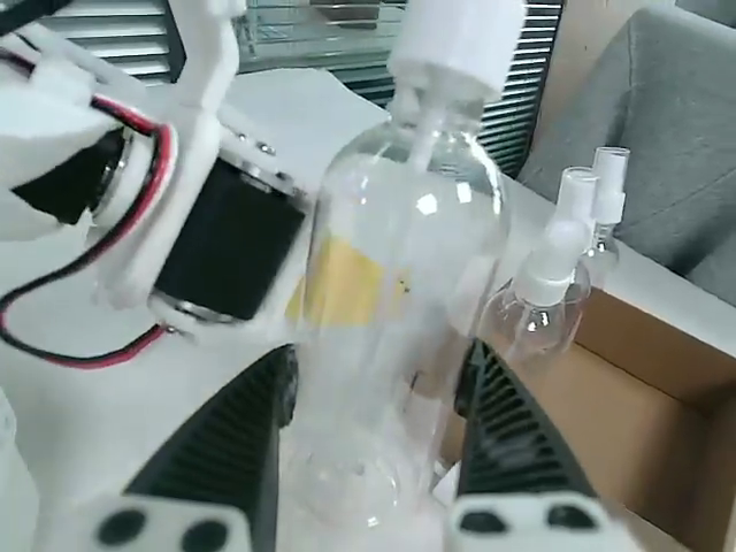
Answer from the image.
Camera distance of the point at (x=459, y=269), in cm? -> 11.0 cm.
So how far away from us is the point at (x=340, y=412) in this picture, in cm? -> 12.5 cm.
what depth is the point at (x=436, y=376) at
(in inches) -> 4.8 in.
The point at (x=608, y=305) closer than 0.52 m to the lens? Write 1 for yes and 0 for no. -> 1
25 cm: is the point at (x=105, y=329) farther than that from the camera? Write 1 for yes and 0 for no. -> 1
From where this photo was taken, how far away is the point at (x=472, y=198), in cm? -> 10.5 cm.
